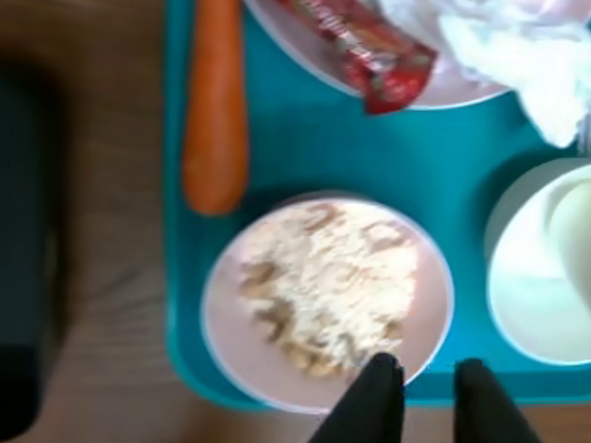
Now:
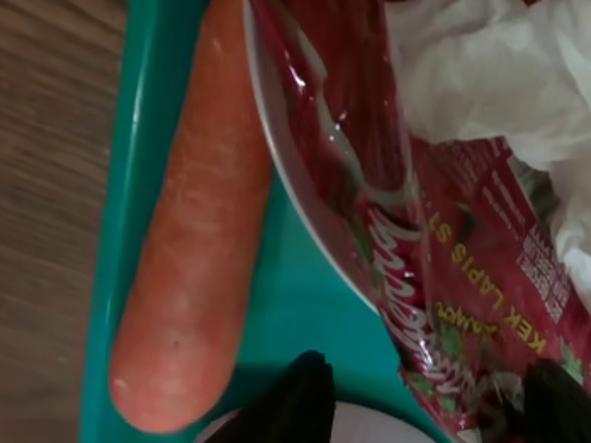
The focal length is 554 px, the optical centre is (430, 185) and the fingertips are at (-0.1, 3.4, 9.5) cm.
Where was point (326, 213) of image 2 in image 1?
[281, 10]
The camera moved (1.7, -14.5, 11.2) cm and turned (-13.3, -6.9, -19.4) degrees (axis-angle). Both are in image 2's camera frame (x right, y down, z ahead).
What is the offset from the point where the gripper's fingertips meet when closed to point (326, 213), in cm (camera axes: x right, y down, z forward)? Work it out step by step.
Same point in image 1: (281, 10)
Lens distortion: small
Without the rotation = (281, 10) rotated by (13.3, 6.9, 19.4) degrees = (432, -172)
Parallax in y = -172 - 213 = -385 px
Pixels from centre = -172 - 185 = -357 px
Depth = (focal length · move down - pixels from centre · move ahead) / parallax = (554 · (-14.5) - (-357) · 11.2) / (-385) = (-8033 - (-3998.4)) / (-385) = -4034.6 / (-385) = 10.5 cm
Right of the camera = (x - centre x) · depth / focal length = (326 - 430) · 10.5 / 554 = -2.0 cm
Down from the camera = (y - centre y) · depth / focal length = (213 - 185) · 10.5 / 554 = 0.5 cm
From the fingertips = (right, down, depth) - fingertips = (-2.0, 0.5, 10.5) - (-0.1, 3.4, 9.5) = (-1.9, -2.9, 1.0) cm
Between the fingers? no
